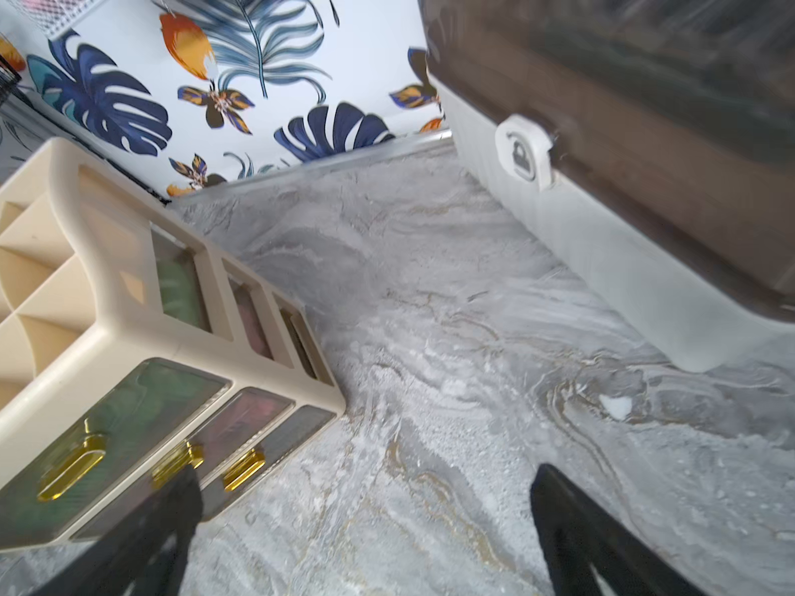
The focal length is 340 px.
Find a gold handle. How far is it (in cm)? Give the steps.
Pixel: (249, 464)
Edge pixels: (224, 486), (262, 452)
Size in pixels = sqrt((262 - 224)^2 + (486 - 452)^2) = 51 px
Physical size ≈ 4.8 cm
Distance from the camera = focal length * physical size / size in pixels = 340 * 4.8 / 51 = 32.0 cm
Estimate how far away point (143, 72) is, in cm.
51.9
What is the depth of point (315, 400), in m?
0.309
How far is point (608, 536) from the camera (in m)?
0.068
